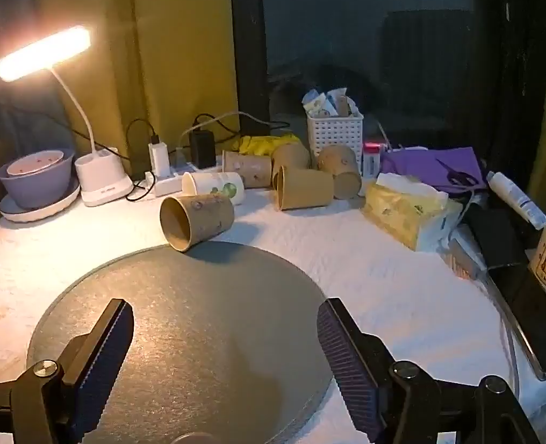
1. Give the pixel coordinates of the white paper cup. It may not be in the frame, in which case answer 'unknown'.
(x=216, y=186)
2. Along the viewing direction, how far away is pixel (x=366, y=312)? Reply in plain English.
The z-distance from the camera to pixel (x=366, y=312) is 29.2 cm.
